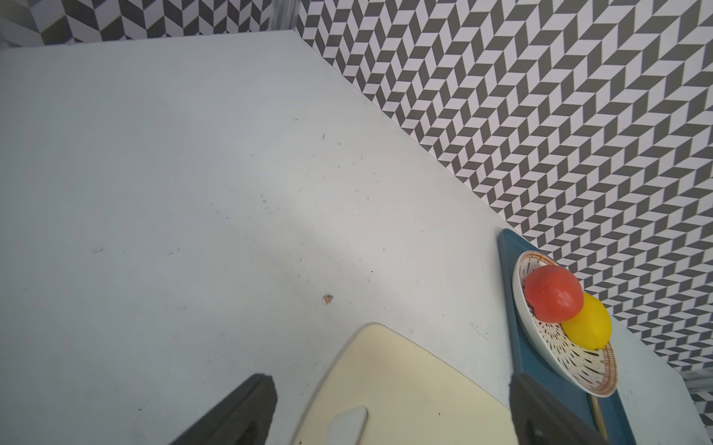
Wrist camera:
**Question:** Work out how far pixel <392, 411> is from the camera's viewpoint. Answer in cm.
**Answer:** 21.9 centimeters

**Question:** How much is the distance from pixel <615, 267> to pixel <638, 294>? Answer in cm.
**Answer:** 8.4 centimeters

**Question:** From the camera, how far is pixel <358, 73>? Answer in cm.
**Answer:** 50.5 centimeters

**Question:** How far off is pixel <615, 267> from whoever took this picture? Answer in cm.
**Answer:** 52.3 centimeters

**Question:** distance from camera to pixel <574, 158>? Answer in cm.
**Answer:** 44.8 centimeters

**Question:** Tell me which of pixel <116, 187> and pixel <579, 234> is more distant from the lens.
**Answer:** pixel <579, 234>

